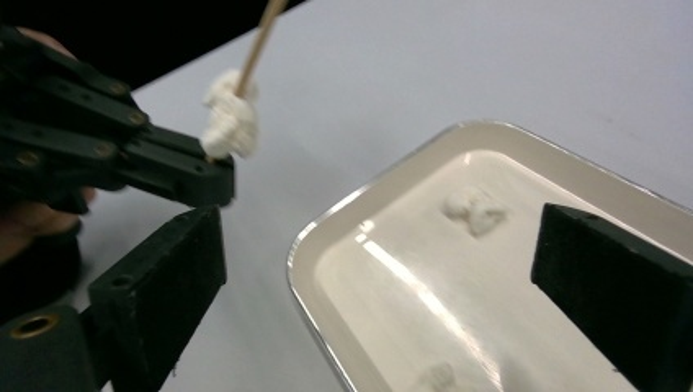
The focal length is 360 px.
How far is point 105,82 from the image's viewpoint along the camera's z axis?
0.155 meters

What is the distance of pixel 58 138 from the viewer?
13.0cm

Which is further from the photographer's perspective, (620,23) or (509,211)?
(620,23)

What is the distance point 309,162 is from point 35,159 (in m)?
0.152

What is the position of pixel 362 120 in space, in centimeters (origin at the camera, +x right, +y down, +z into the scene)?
(1.2, -5.7, 26.7)

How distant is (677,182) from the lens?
170mm

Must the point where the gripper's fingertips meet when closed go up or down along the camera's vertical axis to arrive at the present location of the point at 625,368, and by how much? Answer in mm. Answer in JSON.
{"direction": "down", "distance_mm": 28}

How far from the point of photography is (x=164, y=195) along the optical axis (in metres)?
0.139

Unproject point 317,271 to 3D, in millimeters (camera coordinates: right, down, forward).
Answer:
(-15, 41, 190)

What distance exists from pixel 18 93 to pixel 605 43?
34.0cm

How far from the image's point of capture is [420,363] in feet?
0.485

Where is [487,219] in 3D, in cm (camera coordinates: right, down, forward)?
(7.1, 1.2, 17.7)

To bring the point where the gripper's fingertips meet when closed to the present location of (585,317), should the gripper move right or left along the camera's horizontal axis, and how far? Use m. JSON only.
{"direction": "right", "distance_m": 0.047}

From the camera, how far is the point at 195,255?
76 mm

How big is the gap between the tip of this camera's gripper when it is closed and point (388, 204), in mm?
94

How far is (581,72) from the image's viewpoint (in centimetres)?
23.6

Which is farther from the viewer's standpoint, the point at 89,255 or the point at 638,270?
the point at 89,255

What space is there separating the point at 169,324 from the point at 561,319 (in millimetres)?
147

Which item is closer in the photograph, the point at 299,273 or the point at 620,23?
the point at 299,273

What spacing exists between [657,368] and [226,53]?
44.8cm

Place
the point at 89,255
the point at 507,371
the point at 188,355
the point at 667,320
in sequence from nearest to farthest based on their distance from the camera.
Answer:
the point at 667,320
the point at 507,371
the point at 188,355
the point at 89,255

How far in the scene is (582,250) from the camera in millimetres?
82

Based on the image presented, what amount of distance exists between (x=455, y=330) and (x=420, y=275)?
0.099 feet

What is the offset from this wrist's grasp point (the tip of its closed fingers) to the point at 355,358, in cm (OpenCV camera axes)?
(-0.5, 6.5, 4.3)

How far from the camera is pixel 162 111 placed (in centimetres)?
36.2

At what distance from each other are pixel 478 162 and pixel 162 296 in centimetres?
18.6

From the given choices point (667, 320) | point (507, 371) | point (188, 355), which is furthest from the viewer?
point (188, 355)
